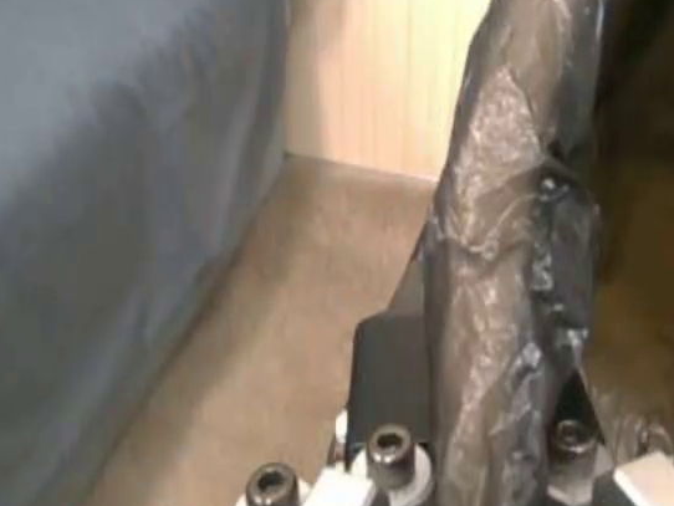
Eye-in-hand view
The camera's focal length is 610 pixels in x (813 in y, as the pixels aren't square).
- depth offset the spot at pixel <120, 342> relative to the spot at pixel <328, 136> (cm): -43
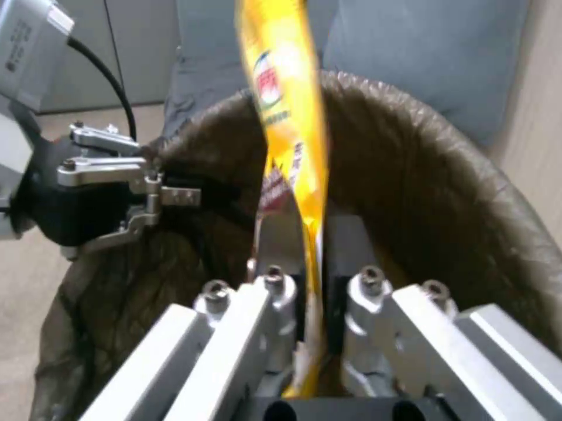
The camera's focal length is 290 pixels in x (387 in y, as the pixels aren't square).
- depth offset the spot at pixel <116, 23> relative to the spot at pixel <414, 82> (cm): 82
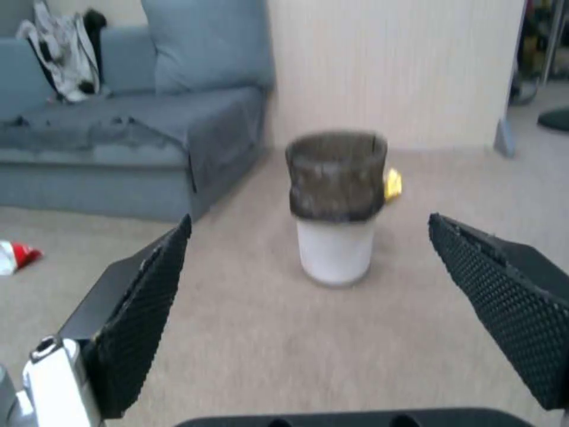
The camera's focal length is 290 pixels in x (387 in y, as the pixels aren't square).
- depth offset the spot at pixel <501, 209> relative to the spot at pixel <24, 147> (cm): -18
